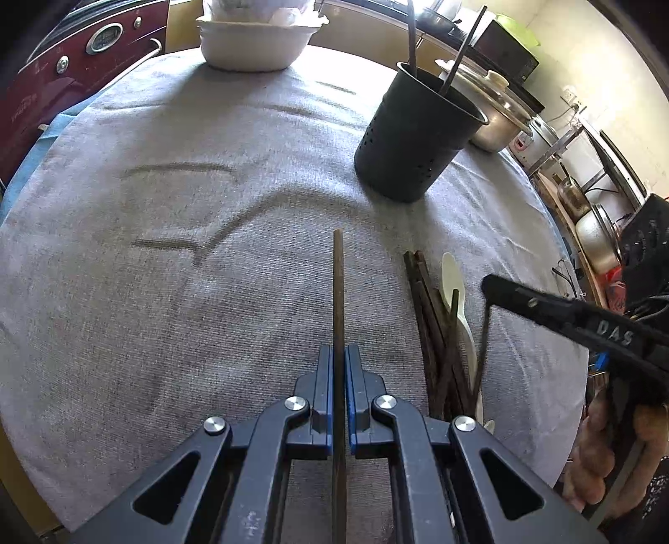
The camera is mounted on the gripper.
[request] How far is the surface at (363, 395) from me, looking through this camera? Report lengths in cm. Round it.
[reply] 8 cm
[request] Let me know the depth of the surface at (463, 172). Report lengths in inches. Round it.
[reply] 11 in
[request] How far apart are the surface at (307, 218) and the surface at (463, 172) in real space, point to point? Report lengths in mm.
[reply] 242 mm
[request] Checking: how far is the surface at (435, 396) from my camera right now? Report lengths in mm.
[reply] 144 mm
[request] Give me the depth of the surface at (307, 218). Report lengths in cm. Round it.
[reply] 17 cm
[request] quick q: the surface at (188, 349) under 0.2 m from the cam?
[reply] yes
